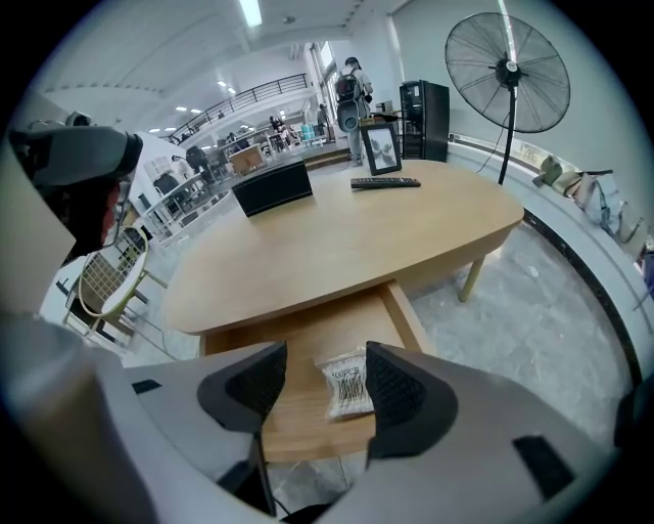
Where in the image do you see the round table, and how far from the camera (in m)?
(336, 236), 0.243 m

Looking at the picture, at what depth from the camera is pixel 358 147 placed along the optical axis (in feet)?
6.824

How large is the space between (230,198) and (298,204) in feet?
2.621

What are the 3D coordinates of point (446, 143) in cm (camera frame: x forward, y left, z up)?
(122.1, -134.2, 138.0)

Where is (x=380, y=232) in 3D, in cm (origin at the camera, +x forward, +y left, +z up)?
(22.6, -8.0, 4.9)

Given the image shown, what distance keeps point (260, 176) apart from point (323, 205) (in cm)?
18.3

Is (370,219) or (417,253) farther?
(370,219)

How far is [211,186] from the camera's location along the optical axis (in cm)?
309.7

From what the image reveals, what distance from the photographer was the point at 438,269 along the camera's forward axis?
0.190 m

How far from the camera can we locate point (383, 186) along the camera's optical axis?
331mm

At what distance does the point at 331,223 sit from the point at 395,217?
0.114 metres

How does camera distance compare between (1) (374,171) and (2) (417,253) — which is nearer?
(2) (417,253)

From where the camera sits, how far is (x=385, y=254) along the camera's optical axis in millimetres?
194

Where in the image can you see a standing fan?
(509,61)

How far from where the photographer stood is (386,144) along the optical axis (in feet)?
1.246

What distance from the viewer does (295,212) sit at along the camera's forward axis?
344mm

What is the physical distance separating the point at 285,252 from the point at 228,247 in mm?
179

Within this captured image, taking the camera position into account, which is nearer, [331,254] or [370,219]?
[331,254]

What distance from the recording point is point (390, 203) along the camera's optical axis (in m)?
0.283

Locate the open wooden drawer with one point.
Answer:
[297, 344]
